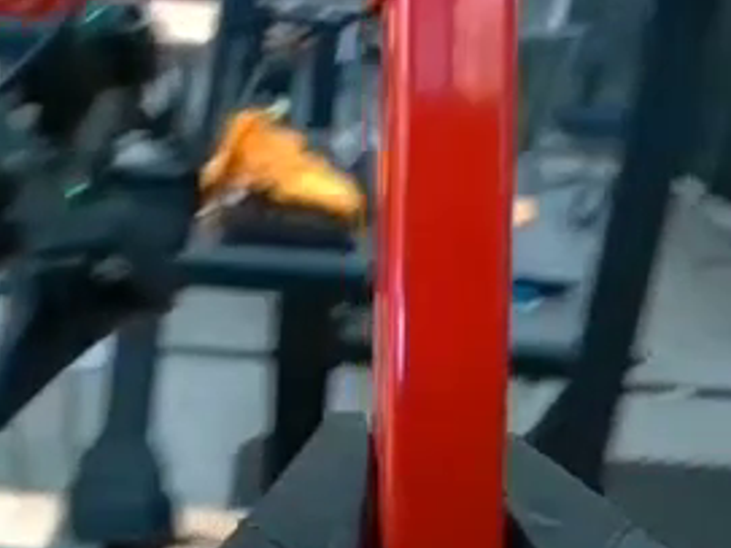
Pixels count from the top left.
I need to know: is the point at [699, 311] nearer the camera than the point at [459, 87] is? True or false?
false
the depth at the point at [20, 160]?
about 0.411 m
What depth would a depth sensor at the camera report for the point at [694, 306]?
about 4.016 m
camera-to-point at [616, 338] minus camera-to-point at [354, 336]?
about -0.444 m
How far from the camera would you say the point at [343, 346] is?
about 1.066 m
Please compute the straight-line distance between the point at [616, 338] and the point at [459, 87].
about 0.578 m
